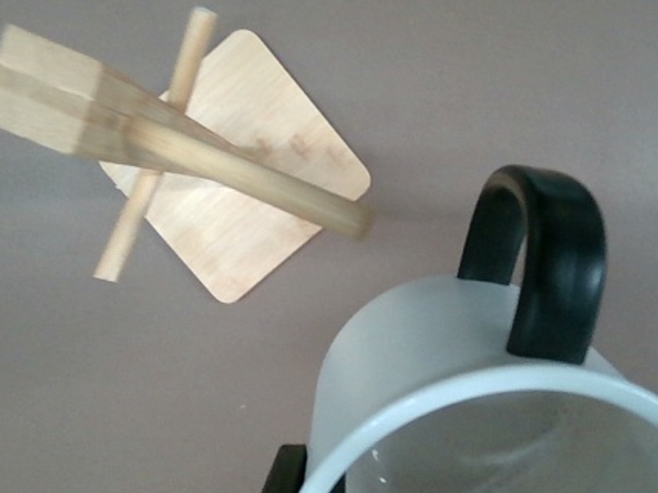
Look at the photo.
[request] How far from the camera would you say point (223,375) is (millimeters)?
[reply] Approx. 501 mm.
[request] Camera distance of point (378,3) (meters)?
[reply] Approx. 0.481 m.
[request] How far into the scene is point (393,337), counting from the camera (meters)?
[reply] Approx. 0.144 m.
